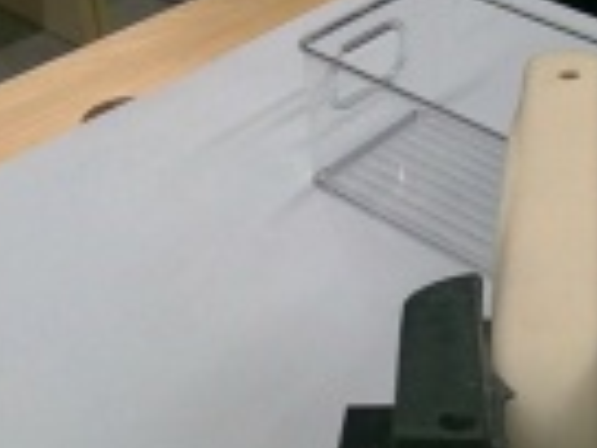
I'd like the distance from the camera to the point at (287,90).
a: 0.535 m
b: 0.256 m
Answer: a
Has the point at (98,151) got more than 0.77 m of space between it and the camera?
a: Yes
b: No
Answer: b
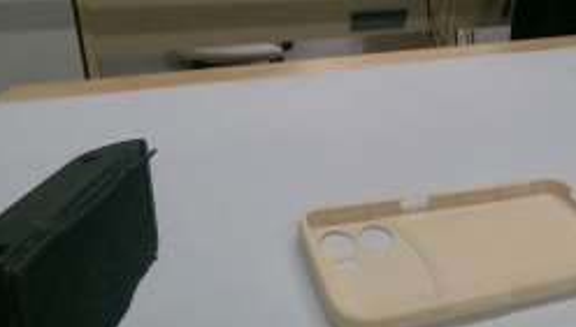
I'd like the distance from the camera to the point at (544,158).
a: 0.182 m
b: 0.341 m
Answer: b
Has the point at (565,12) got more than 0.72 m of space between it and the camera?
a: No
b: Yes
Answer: b
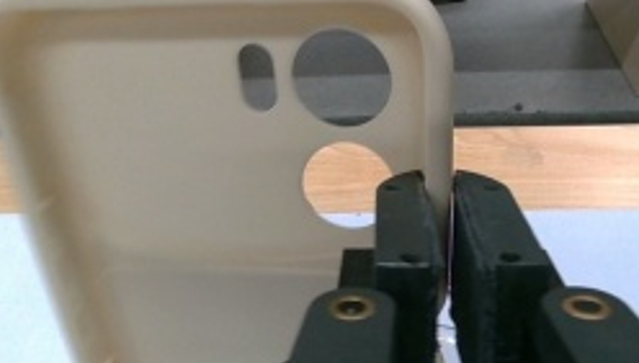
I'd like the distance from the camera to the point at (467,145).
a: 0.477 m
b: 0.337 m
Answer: b
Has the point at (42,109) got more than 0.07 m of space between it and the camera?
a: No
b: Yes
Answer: b
